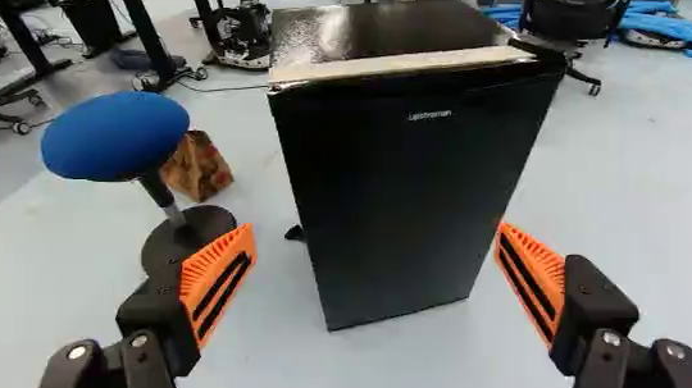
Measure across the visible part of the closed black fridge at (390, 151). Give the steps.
Real size ~ 44.3 cm
Edge pixels: (289, 175), (545, 115)
Size in the image = sqrt((545 - 289)**2 + (175 - 115)**2) = 263 px
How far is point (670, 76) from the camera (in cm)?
218.9
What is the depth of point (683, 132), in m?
1.652
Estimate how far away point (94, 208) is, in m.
1.284
